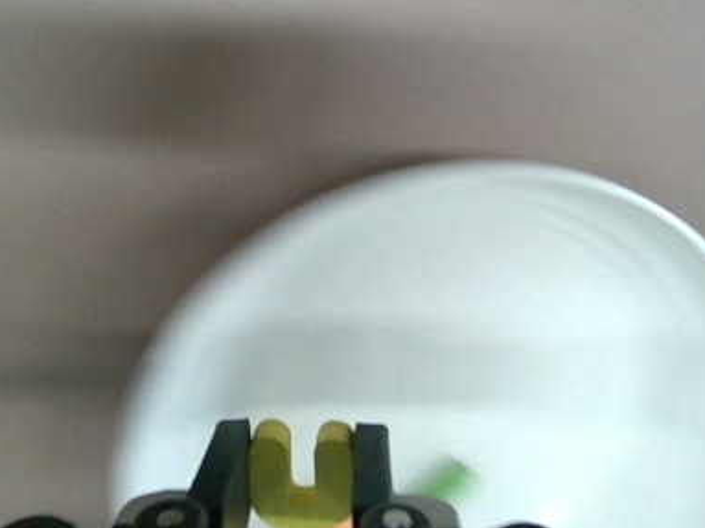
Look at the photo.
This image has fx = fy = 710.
Estimate the distance that separates the point at (549, 525) and the point at (665, 328). In inches, please. Number only. -> 3.2
Is the point at (665, 328) more than 20 in from where the picture was taken? -> No.
From where this photo was taken, how far away is the beige plate at pixel (532, 298)? In inches, please. Number only. -> 8.8
Please report the distance between the lens and the small green bar at pixel (444, 482). In inches, please. Number only. -> 9.6
please estimate depth for the point at (4, 506)
In inches, please. Number only. -> 9.0
